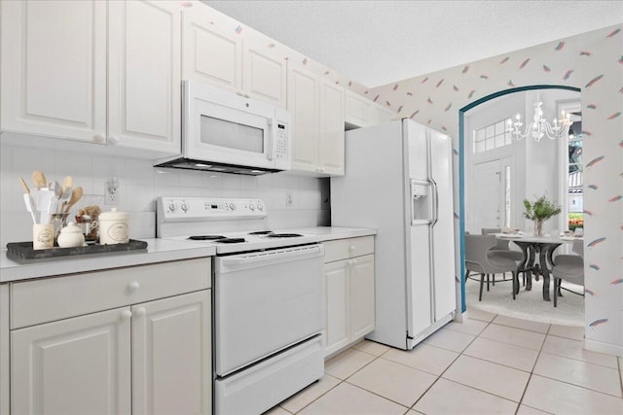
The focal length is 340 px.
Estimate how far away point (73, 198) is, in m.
1.50
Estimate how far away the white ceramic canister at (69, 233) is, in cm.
132.6
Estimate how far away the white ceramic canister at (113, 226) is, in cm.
144.4
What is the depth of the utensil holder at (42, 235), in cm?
128.0
